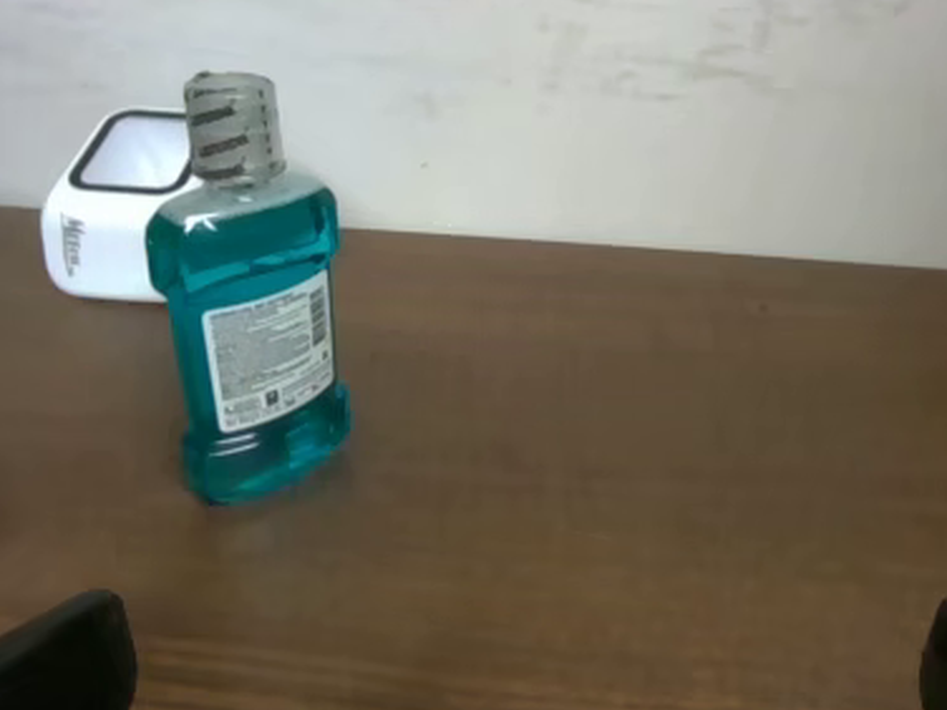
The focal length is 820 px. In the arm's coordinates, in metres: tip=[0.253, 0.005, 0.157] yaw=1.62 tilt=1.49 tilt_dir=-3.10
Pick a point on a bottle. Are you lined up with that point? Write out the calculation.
Bottle: at (243, 237)
Spot straight below the gripper: below the picture
Error right in the picture ~ -0.103 m
Error up in the picture ~ 0.218 m
Picture right, in the arm's axes = (cos(yaw), sin(yaw)) = (cos(1.62), sin(1.62)) = (-0.049, 0.999)
Picture up, in the arm's axes = (-sin(yaw), cos(yaw)) = (-0.999, -0.049)
Move = error right * picture right + error up * picture up = -0.103 * (-0.049, 0.999) + 0.218 * (-0.999, -0.049) = (-0.213, -0.114) m
Goal = tip + move = (0.253, 0.005) + (-0.213, -0.114) = (0.040, -0.109) m
Distance to move = sqrt((-0.213)**2 + (-0.114)**2) = 0.242 m
Lined up (within 0.02 m)? 0.242 >= 0.02, so no
